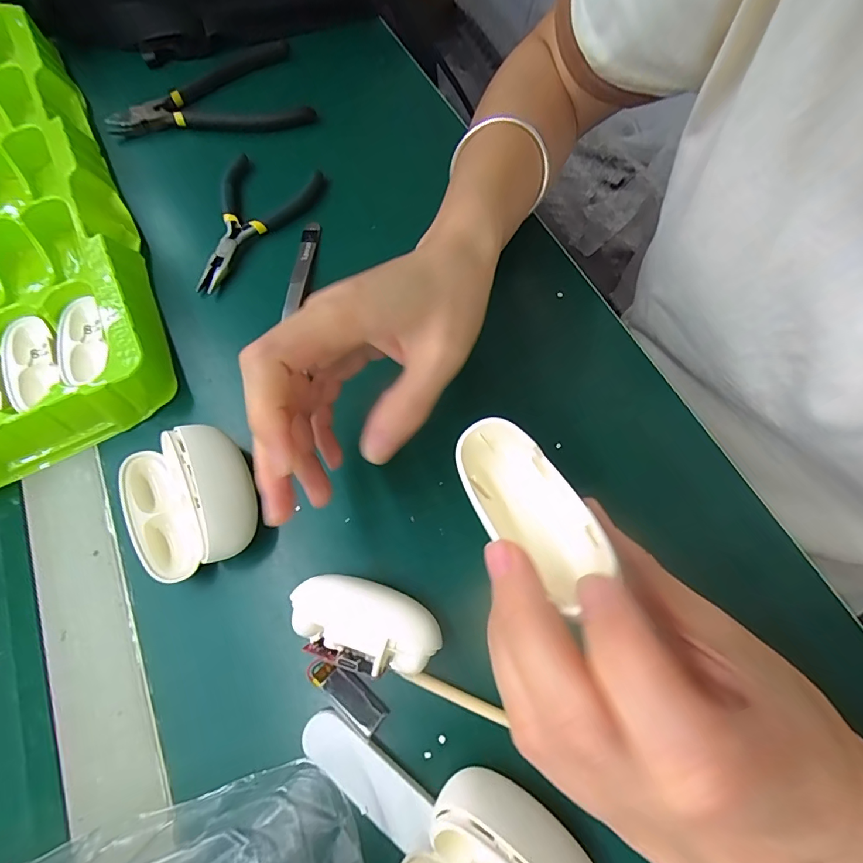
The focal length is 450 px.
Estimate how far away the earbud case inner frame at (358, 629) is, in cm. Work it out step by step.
Edge pixels: (297, 586), (430, 658)
Real size parallel to the image plane ~ 6.7 cm
Size in the image = sqrt((430 - 297)**2 + (658 - 586)**2) = 151 px
Distance = focal length * real size / size in the image = 450 * 6.7 / 151 = 20.0 cm
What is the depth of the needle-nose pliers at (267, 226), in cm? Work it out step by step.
Edge pixels: (196, 288), (324, 175)
Real size parallel to the image plane ~ 11.5 cm
Size in the image = sqrt((324 - 196)**2 + (288 - 175)**2) = 171 px
Distance = focal length * real size / size in the image = 450 * 11.5 / 171 = 30.3 cm
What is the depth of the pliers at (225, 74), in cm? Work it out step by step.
Edge pixels: (107, 118), (287, 58)
Real size parallel to the image plane ~ 14.9 cm
Size in the image = sqrt((287 - 107)**2 + (118 - 58)**2) = 190 px
Distance = focal length * real size / size in the image = 450 * 14.9 / 190 = 35.3 cm
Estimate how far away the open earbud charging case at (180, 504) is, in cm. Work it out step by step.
Edge pixels: (167, 430), (211, 563)
Real size parallel to the image plane ~ 6.8 cm
Size in the image = sqrt((211 - 167)**2 + (563 - 430)**2) = 140 px
Distance = focal length * real size / size in the image = 450 * 6.8 / 140 = 21.9 cm
